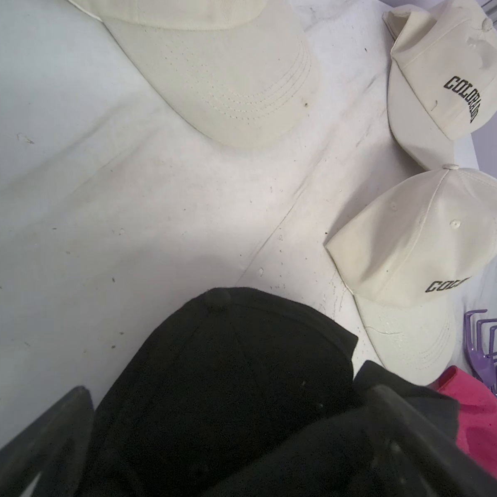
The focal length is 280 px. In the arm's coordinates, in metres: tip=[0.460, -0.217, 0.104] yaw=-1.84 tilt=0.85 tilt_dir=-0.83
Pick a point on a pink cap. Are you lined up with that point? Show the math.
Pink cap: pixel (492, 440)
Where the gripper would land if it went straight down: (160, 364)
Error right in the image ~ 0.336 m
Error up in the image ~ -0.092 m
Image right, in the arm's axes = (cos(yaw), sin(yaw)) = (cos(-1.84), sin(-1.84)) = (-0.266, -0.964)
Image up, in the arm's axes = (-sin(yaw), cos(yaw)) = (0.964, -0.266)
Move = error right * image right + error up * image up = 0.336 * (-0.266, -0.964) + (-0.092) * (0.964, -0.266) = (-0.178, -0.299) m
New position = tip + move = (0.460, -0.217) + (-0.178, -0.299) = (0.282, -0.516) m
Length of the move = sqrt((-0.178)**2 + (-0.299)**2) = 0.348 m
Lined up (within 0.02 m)? 0.348 >= 0.02, so no
